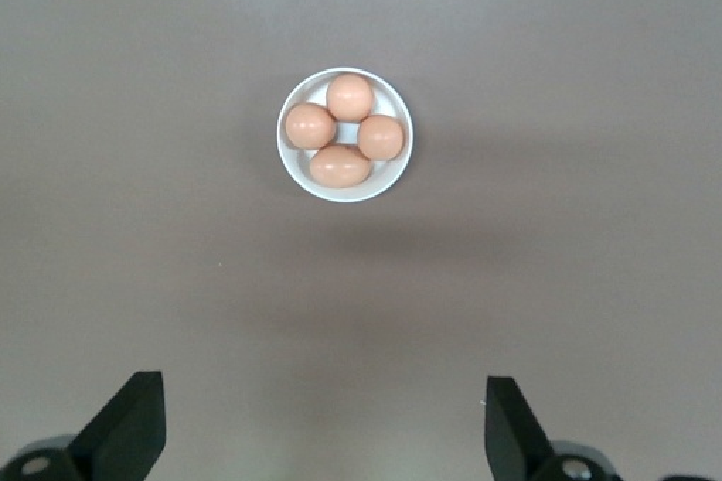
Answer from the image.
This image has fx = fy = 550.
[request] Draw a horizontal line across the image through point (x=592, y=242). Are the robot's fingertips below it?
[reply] Yes.
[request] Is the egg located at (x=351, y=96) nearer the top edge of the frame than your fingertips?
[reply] Yes.
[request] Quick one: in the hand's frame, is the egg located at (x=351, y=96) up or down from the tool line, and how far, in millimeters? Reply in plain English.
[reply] The up/down offset of the egg located at (x=351, y=96) from the tool axis, in gripper coordinates, is 101 millimeters up.
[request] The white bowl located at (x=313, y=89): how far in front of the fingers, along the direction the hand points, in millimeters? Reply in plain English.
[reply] Moving straight along its axis, the tool tip reaches the level of the white bowl located at (x=313, y=89) after 350 millimeters.
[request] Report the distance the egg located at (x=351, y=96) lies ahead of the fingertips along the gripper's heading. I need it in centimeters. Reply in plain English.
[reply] Projected onto the approach axis, the distance from the fingertips to the egg located at (x=351, y=96) comes to 31.6 centimeters.
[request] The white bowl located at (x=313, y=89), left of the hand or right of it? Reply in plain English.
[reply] Measured against the claw, the white bowl located at (x=313, y=89) lies left.
